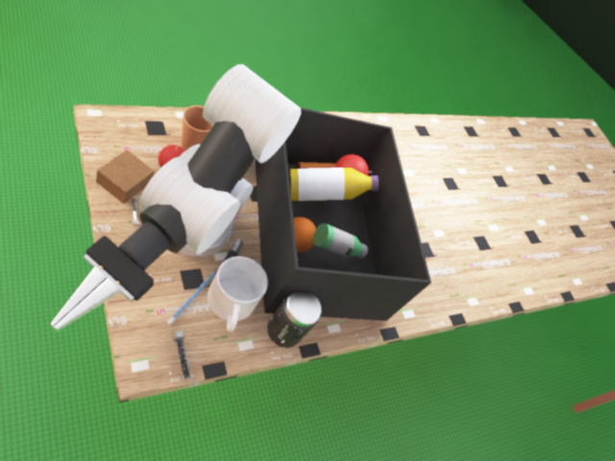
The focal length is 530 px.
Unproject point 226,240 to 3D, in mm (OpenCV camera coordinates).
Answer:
(-154, 19, 1011)

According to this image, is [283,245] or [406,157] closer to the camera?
[283,245]

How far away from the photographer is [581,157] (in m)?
1.715

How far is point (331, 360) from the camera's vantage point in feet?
5.590

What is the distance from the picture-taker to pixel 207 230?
2.662ft

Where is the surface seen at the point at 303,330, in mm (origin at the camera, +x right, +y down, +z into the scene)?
(-7, 170, 903)

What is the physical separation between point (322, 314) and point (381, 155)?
385 millimetres

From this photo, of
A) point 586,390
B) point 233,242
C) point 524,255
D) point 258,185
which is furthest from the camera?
point 586,390

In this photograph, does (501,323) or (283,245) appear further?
(501,323)

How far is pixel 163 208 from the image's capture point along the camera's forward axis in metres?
0.812

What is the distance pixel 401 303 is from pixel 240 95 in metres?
0.489

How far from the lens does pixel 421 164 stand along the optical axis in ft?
4.582

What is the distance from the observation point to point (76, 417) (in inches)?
53.27

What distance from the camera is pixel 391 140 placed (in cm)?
114.2

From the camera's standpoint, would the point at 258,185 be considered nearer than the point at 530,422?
Yes

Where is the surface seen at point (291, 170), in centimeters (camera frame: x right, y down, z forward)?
(-3.1, -11.7, 104.4)

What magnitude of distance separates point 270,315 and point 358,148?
1.442 ft

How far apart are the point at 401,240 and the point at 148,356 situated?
0.517 metres

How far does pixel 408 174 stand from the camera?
135.7 cm

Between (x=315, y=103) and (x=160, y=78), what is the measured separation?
0.669 m

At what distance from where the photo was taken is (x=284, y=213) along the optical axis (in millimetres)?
947

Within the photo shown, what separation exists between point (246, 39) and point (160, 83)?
21.18 inches

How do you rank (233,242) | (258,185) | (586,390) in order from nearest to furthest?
(233,242)
(258,185)
(586,390)
